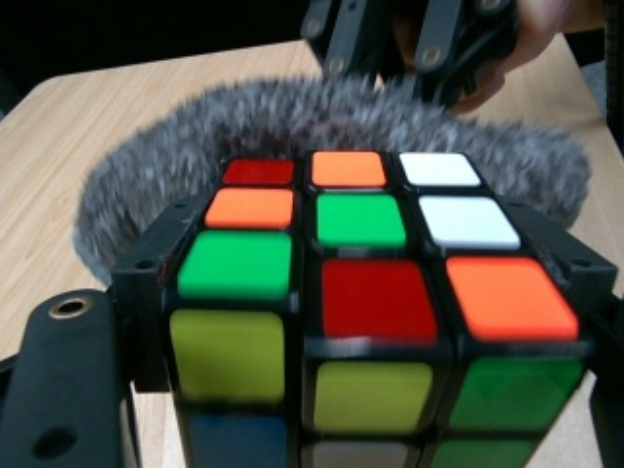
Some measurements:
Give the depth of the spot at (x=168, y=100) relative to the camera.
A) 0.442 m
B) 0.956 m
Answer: A
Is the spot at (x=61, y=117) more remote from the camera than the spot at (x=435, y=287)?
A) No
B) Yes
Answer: B
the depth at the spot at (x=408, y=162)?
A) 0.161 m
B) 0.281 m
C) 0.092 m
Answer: C
